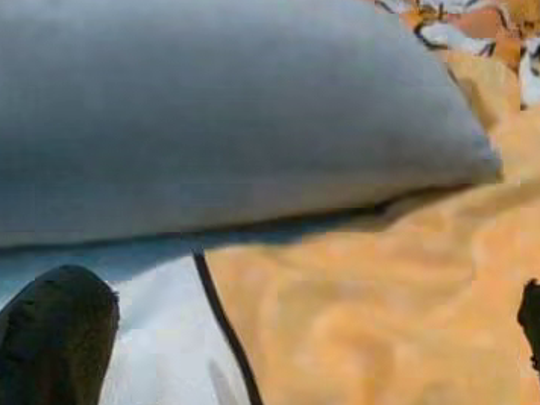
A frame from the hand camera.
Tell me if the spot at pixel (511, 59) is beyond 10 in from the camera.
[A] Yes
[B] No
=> A
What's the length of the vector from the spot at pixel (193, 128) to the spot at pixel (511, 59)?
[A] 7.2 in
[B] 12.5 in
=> B
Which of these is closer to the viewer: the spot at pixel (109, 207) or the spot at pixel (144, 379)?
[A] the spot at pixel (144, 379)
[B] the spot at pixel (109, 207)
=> A
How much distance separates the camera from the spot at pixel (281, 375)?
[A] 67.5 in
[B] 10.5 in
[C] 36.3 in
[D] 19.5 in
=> B
